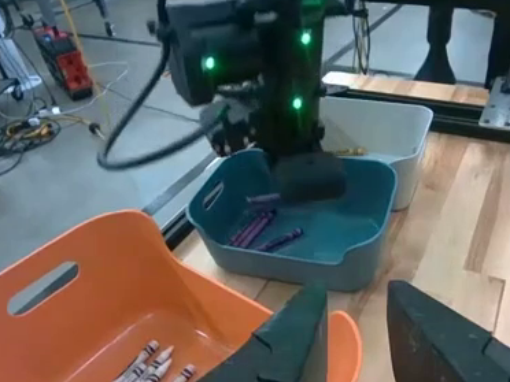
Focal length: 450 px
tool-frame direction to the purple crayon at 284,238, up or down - Down.
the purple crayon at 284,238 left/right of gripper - Left.
